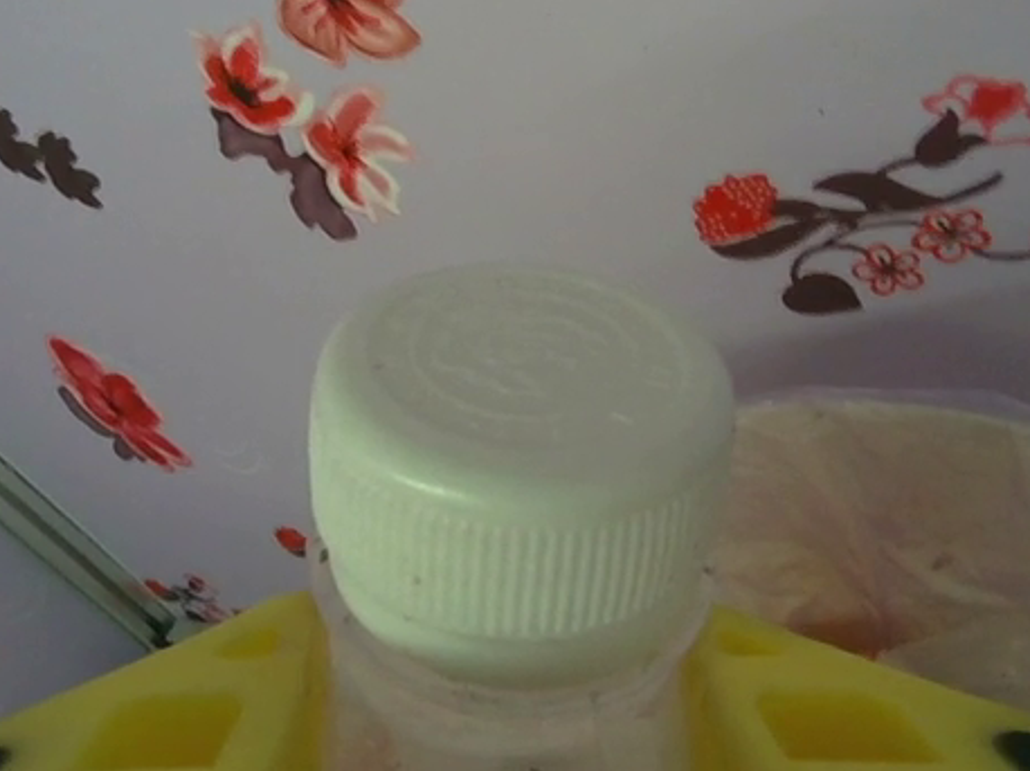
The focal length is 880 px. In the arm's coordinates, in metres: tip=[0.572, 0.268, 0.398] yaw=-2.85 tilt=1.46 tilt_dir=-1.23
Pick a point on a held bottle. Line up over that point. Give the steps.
Held bottle: pixel (513, 754)
Where the gripper would land: (501, 647)
Error right in the picture ≈ 0.004 m
Error up in the picture ≈ -0.016 m
Picture right, in the arm's axes = (cos(yaw), sin(yaw)) = (cos(-2.85), sin(-2.85)) = (-0.958, -0.287)
Picture up, in the arm's axes = (-sin(yaw), cos(yaw)) = (0.287, -0.958)
Move = error right × picture right + error up × picture up = 0.004 × (-0.958, -0.287) + (-0.016) × (0.287, -0.958) = (-0.008, 0.014) m
Target = tip + move = (0.572, 0.268) + (-0.008, 0.014) = (0.564, 0.282) m
Distance to move = √((-0.008)² + 0.014²) = 0.016 m
Lined up already (within 0.02 m)? 0.016 < 0.02, so yes
